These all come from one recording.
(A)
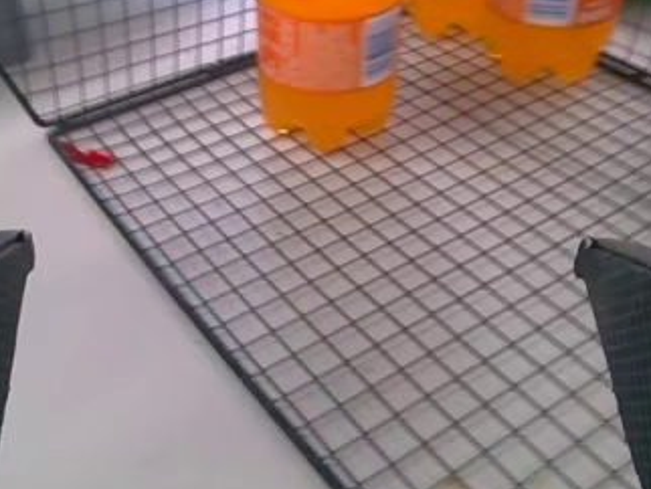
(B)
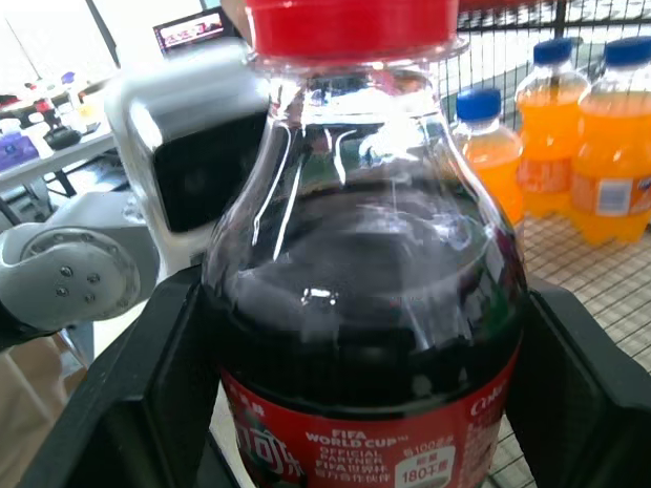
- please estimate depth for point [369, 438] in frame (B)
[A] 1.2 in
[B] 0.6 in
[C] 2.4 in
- [C]
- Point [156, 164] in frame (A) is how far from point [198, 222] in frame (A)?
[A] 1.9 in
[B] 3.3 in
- [A]
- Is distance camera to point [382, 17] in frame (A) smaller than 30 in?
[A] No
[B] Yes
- [B]
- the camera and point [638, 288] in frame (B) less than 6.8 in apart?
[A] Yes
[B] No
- [B]
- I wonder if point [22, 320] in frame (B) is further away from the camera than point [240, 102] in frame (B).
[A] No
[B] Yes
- [B]
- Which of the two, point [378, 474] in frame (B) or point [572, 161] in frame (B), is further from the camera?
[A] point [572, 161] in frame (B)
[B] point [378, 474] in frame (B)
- [A]
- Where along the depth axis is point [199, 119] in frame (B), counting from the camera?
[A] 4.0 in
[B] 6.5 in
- [A]
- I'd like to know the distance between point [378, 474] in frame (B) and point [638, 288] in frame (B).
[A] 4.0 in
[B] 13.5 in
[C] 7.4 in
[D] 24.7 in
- [B]
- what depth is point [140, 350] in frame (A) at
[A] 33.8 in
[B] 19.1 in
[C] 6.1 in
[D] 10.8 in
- [D]
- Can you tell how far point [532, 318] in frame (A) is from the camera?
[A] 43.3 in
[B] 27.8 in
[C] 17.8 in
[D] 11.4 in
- [D]
